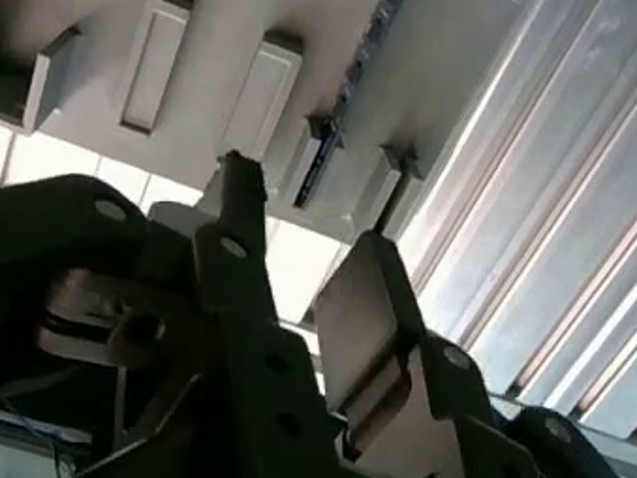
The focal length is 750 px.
Question: i need the depth for the stick at pixel 391,10
Use m.
Answer: 0.29

Question: I want to know how far the surface at 316,15 is from the camera. Use m.
Answer: 0.30

Question: Please tell me the depth of the surface at 478,324 as seen from the camera. Use m.
Answer: 0.38

